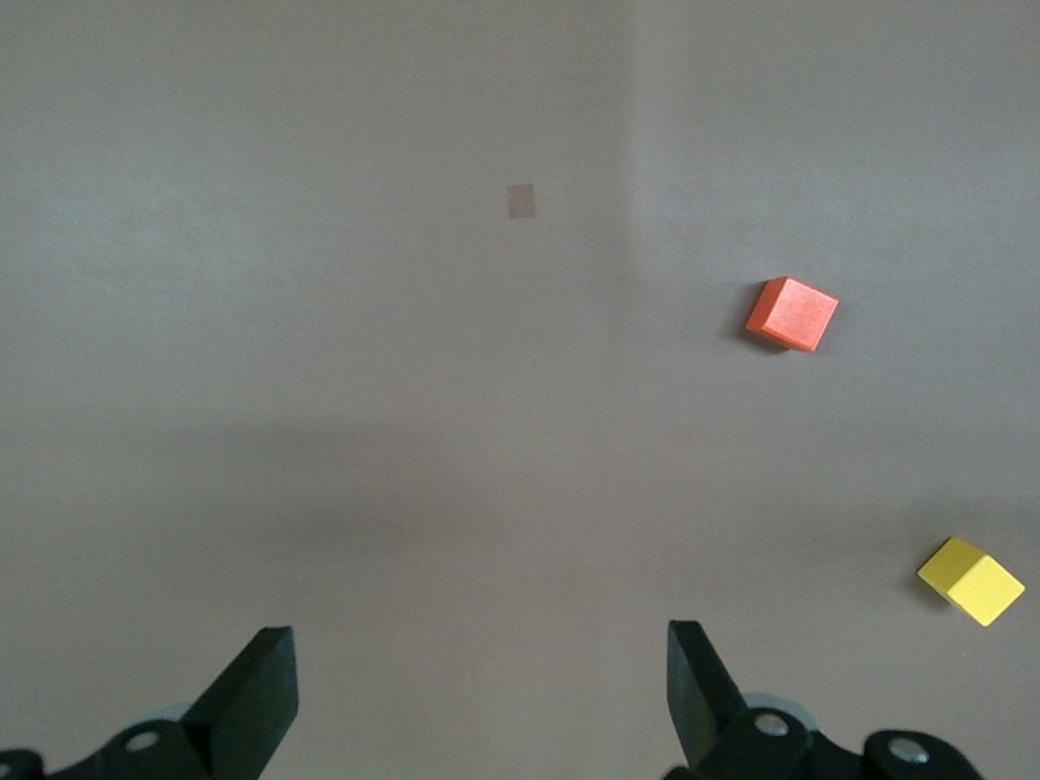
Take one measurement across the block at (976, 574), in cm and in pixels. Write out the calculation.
Real span ≈ 5.1 cm
Edge pixels: (952, 602), (990, 558)
Apparent span = √((990 - 952)² + (602 - 558)²) = 58 px
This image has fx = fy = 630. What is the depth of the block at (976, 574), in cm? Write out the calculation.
Distance from the camera = focal length · real span / apparent span = 630 · 5.1 / 58 = 55.4 cm
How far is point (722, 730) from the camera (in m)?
0.114
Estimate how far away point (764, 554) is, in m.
0.602
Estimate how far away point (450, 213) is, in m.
0.570
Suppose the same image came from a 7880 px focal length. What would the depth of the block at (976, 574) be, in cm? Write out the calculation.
Distance from the camera = focal length · real span / apparent span = 7880 · 5.1 / 58 = 692.9 cm
